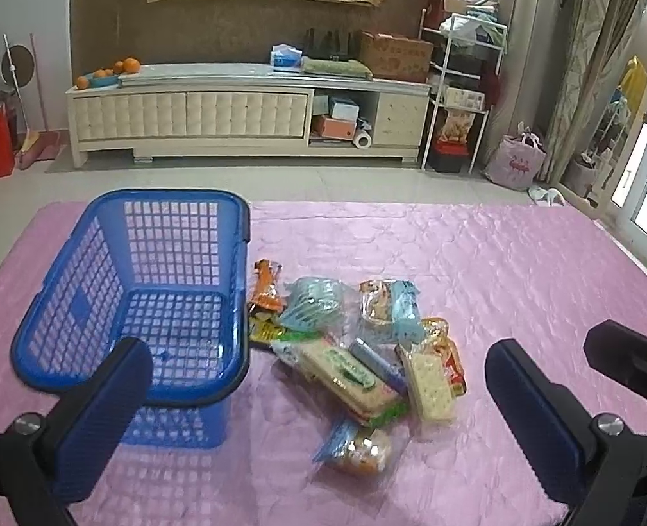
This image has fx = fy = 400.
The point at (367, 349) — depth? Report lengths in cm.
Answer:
40.3
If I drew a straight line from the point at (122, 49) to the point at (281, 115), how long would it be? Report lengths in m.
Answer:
0.930
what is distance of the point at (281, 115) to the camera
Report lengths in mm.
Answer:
1662
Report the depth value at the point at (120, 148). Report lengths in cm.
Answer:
158.0
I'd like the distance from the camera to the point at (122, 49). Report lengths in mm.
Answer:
1589
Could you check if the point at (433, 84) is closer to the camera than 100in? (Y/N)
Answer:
Y
